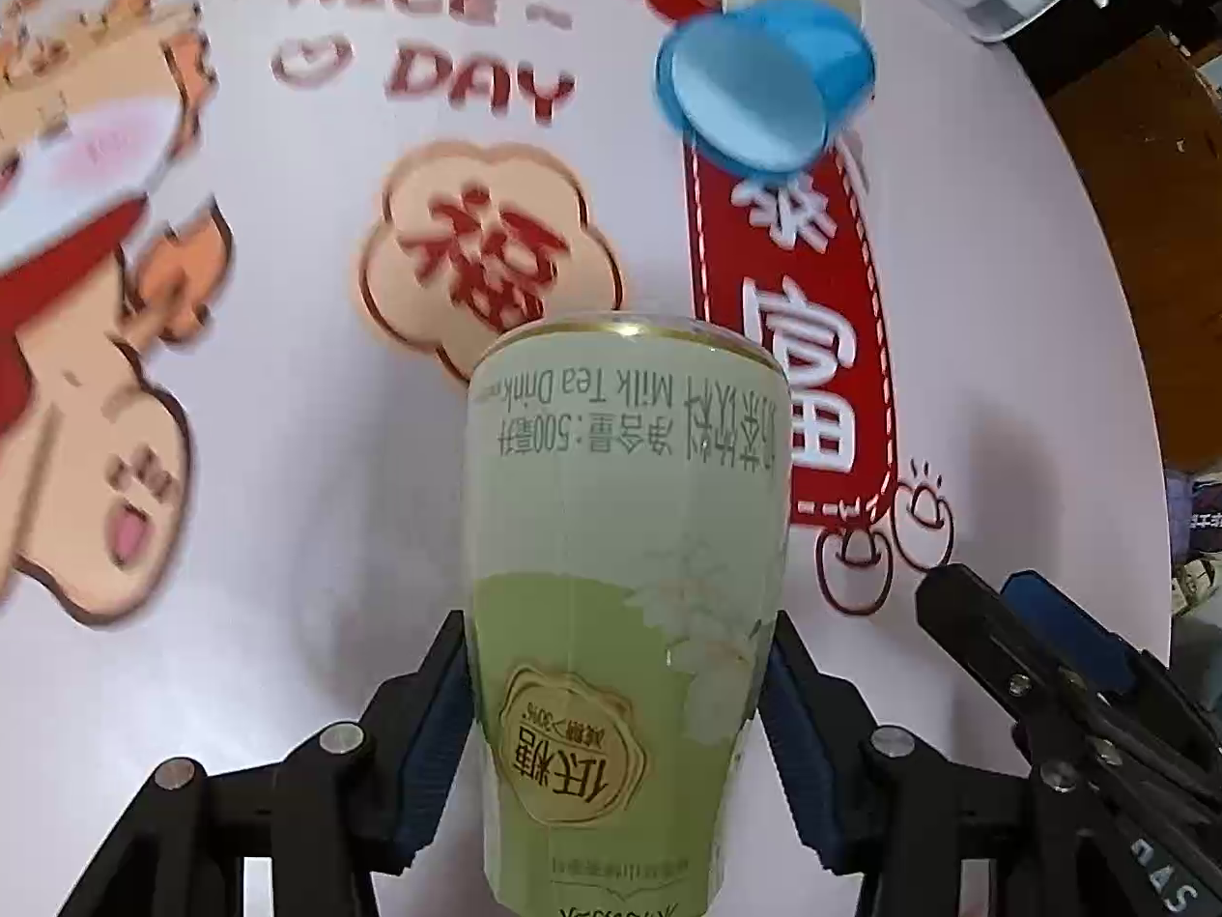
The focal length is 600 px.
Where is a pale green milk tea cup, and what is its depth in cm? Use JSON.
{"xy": [622, 594], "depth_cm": 7.7}
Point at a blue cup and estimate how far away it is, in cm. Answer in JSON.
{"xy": [758, 92], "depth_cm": 18.1}
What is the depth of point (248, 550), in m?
0.130
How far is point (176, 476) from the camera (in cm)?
12.5
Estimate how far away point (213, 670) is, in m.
0.121
